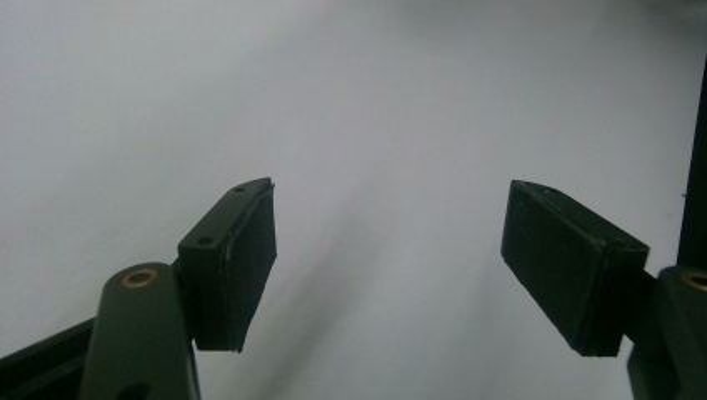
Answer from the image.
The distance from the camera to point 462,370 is 146 mm.
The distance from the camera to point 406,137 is 193 mm.
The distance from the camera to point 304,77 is 200 mm.
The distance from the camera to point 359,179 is 177 mm.
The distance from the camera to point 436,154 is 191 mm.
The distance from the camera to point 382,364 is 142 mm.
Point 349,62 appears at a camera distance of 210 mm.
